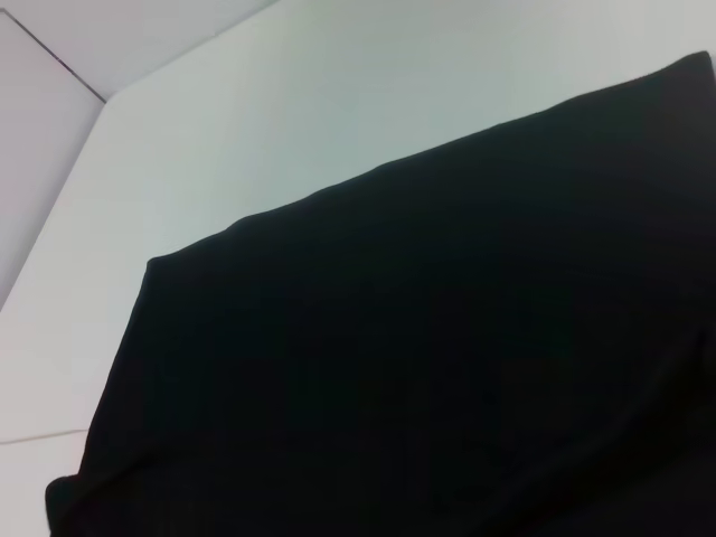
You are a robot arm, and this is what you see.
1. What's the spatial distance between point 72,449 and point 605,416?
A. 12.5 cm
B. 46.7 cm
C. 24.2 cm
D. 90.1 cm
B
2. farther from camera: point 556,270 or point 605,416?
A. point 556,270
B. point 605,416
A
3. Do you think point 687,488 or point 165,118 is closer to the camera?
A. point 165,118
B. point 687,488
B
